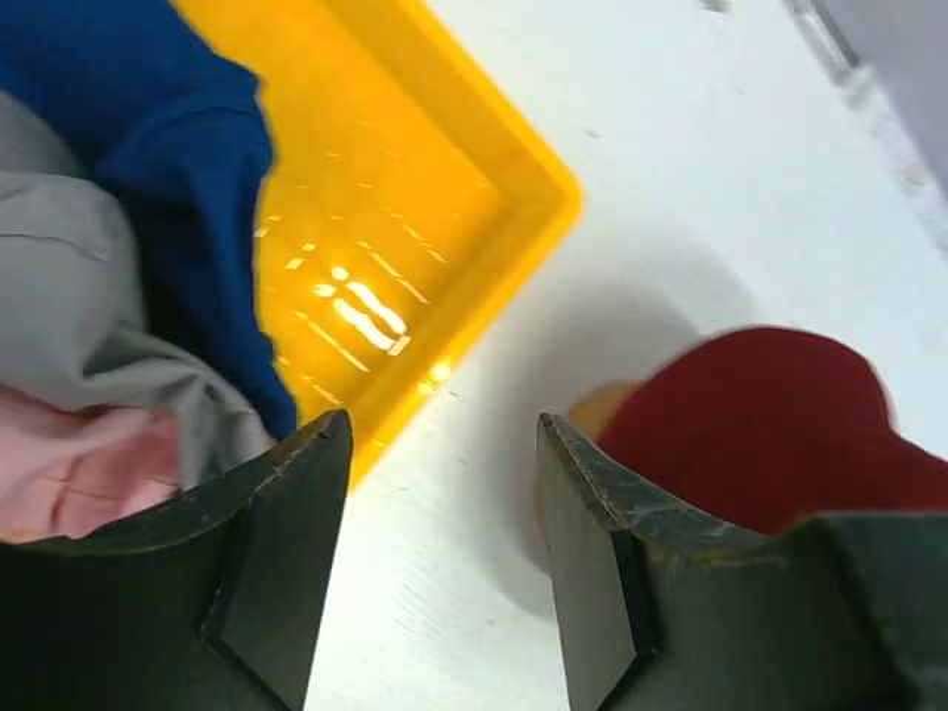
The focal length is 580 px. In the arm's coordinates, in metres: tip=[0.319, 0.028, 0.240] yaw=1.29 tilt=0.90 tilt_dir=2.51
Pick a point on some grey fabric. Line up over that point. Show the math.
Grey fabric: at (77, 347)
Spot straight below the gripper: (314, 370)
Error right in the picture ≈ -0.095 m
Error up in the picture ≈ 0.019 m
Picture right, in the arm's axes = (cos(yaw), sin(yaw)) = (cos(1.29), sin(1.29)) = (0.277, 0.961)
Picture up, in the arm's axes = (-sin(yaw), cos(yaw)) = (-0.961, 0.277)
Move = error right × picture right + error up × picture up = -0.095 × (0.277, 0.961) + 0.019 × (-0.961, 0.277) = (-0.045, -0.086) m
Target = tip + move = (0.319, 0.028) + (-0.045, -0.086) = (0.274, -0.058) m
Distance to move = √((-0.045)² + (-0.086)²) = 0.097 m
Lined up before the move (within 0.02 m)? 0.097 ≥ 0.02, so no
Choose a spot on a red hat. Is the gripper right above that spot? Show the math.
Red hat: at (765, 428)
Spot straight below the gripper: (314, 370)
Error right in the picture ≈ 0.186 m
Error up in the picture ≈ -0.022 m
Picture right, in the arm's axes = (cos(yaw), sin(yaw)) = (cos(1.29), sin(1.29)) = (0.277, 0.961)
Picture up, in the arm's axes = (-sin(yaw), cos(yaw)) = (-0.961, 0.277)
Move = error right × picture right + error up × picture up = 0.186 × (0.277, 0.961) + (-0.022) × (-0.961, 0.277) = (0.073, 0.173) m
Target = tip + move = (0.319, 0.028) + (0.073, 0.173) = (0.392, 0.201) m
Distance to move = √(0.073² + 0.173²) = 0.188 m
Lined up (within 0.02 m)? 0.188 ≥ 0.02, so no
